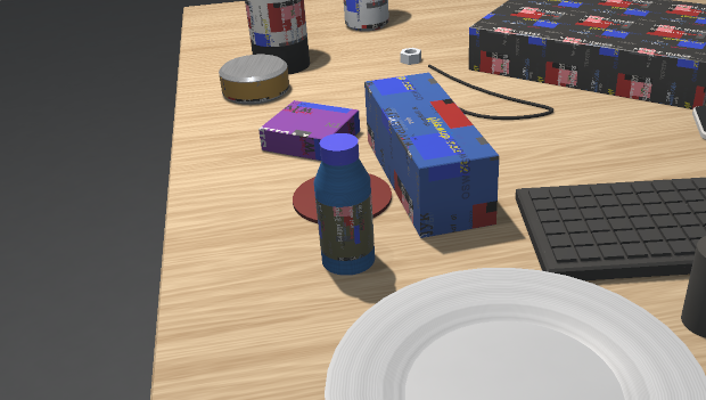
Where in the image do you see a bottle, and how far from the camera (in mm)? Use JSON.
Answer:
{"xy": [344, 206], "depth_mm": 595}

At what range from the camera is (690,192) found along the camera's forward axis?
67.4 centimetres

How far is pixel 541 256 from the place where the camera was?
2.015 ft

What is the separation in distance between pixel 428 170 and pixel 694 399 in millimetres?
270

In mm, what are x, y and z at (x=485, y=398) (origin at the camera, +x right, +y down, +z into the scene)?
(88, 131, 498)

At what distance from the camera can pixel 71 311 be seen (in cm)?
173.5

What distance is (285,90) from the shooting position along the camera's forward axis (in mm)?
953

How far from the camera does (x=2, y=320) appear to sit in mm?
1723

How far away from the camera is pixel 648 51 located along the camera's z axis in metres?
0.856

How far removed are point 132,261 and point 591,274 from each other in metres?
1.489

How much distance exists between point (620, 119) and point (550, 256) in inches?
12.03

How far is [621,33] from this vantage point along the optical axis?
91.1 cm

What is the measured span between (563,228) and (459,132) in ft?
0.413

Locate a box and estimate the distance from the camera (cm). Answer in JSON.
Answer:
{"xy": [608, 43], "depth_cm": 88.5}

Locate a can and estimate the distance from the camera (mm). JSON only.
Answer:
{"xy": [254, 79], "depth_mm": 922}

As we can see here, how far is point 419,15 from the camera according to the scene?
119.5 centimetres

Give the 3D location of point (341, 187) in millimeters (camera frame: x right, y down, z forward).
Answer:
(-9, -10, 589)
